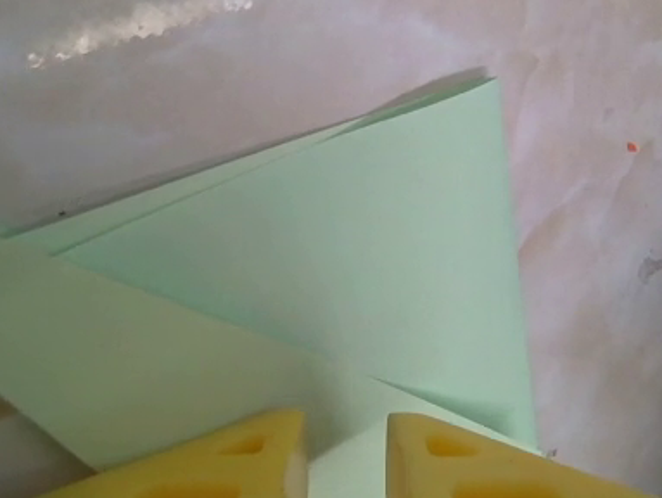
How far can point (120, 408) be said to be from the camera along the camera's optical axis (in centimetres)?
7.9

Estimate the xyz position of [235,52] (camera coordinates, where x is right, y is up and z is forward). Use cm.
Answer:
(-1.1, 2.3, 7.9)

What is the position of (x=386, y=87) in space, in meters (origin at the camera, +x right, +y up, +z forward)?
(0.008, 0.023, 0.095)

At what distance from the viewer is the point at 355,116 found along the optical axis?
93 millimetres

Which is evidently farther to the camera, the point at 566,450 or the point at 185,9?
the point at 566,450

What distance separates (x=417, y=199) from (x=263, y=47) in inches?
1.39

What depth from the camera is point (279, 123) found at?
85 mm

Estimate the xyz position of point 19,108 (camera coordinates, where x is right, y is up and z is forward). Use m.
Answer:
(-0.030, 0.014, 0.066)

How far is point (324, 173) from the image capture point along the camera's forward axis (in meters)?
0.091

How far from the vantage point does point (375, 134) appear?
0.096 meters

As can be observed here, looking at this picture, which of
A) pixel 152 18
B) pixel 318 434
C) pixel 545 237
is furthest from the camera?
pixel 545 237

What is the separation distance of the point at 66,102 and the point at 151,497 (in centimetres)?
4.2

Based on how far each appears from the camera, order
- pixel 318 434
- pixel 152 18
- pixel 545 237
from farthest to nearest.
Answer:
1. pixel 545 237
2. pixel 318 434
3. pixel 152 18

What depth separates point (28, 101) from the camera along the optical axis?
66 mm

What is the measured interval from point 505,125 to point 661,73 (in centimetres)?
5.6

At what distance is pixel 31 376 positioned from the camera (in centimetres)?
7.2

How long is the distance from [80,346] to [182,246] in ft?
0.051

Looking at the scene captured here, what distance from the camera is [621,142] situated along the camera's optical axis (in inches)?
5.49

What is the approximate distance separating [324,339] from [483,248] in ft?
0.116

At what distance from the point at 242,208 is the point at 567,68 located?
0.072 m

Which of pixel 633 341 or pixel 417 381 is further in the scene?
pixel 633 341

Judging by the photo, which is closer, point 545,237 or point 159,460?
point 159,460

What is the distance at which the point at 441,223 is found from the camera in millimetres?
109
